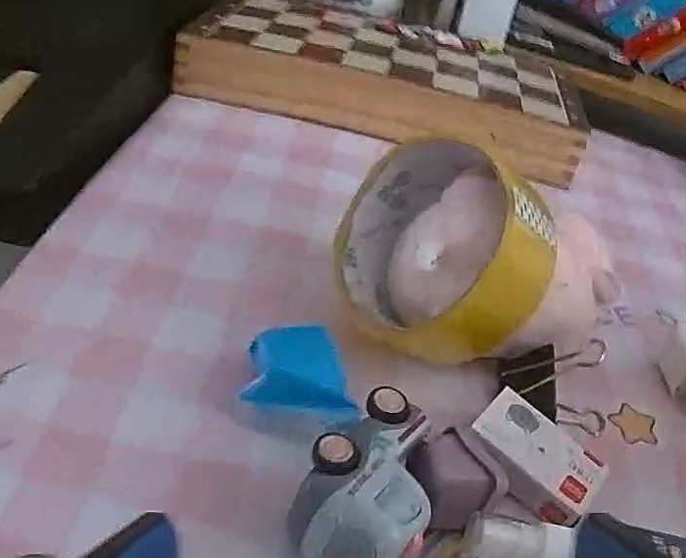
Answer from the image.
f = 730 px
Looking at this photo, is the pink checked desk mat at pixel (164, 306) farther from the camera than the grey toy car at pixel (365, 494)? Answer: yes
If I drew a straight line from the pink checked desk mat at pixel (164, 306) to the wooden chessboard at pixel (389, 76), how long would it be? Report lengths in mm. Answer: 232
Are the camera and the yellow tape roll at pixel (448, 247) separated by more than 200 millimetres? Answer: yes
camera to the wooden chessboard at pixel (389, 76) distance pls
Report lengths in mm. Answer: 462
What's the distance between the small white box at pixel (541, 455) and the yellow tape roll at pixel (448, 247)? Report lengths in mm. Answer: 84
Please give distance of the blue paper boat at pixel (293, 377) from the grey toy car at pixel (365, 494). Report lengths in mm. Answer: 65
